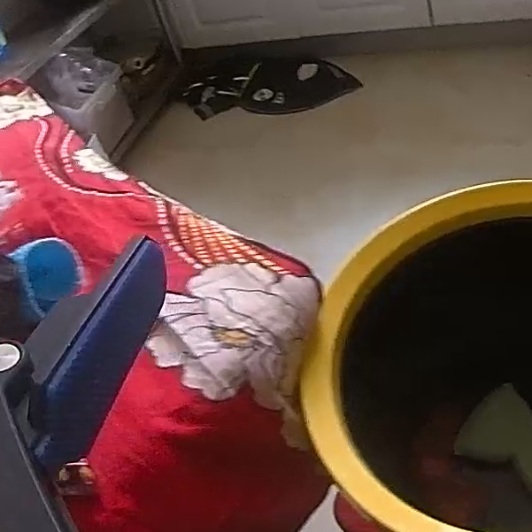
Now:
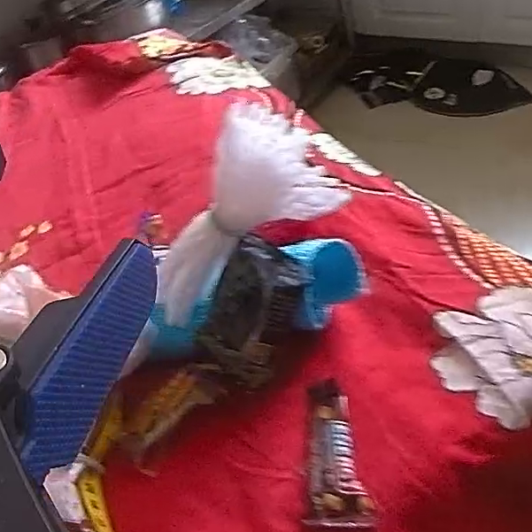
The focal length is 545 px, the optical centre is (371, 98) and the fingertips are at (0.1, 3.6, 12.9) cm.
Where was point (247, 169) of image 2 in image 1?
out of view
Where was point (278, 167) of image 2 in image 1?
out of view
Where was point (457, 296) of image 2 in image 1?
[171, 280]
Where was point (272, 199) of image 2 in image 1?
out of view
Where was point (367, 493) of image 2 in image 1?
[88, 464]
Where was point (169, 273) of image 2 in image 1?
out of view
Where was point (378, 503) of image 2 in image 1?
[99, 474]
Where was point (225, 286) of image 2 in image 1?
out of view
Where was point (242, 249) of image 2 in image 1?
out of view
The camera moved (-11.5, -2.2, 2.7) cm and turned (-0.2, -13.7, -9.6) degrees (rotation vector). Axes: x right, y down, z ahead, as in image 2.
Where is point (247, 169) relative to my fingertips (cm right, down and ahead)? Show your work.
Match in image 1: out of view, so can't triangulate
Depth ~ 23.6 cm
Right of the camera = (x - centre x) * depth / focal length = (247 - 371) * 23.6 / 545 = -5.4 cm
Down from the camera = (y - centre y) * depth / focal length = (169 - 98) * 23.6 / 545 = 3.1 cm
From the fingertips = (right, down, depth) - fingertips = (-5.4, 3.1, 23.6) - (0.1, 3.6, 12.9) = (-5.5, -0.5, 10.7) cm
Between the fingers? no
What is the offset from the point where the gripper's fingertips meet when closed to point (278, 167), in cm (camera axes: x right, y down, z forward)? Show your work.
Match in image 1: out of view, so can't triangulate
Depth ~ 23.2 cm
Right of the camera = (x - centre x) * depth / focal length = (278 - 371) * 23.2 / 545 = -4.0 cm
Down from the camera = (y - centre y) * depth / focal length = (167 - 98) * 23.2 / 545 = 2.9 cm
From the fingertips = (right, down, depth) - fingertips = (-4.0, 2.9, 23.2) - (0.1, 3.6, 12.9) = (-4.1, -0.7, 10.3) cm
Between the fingers? no
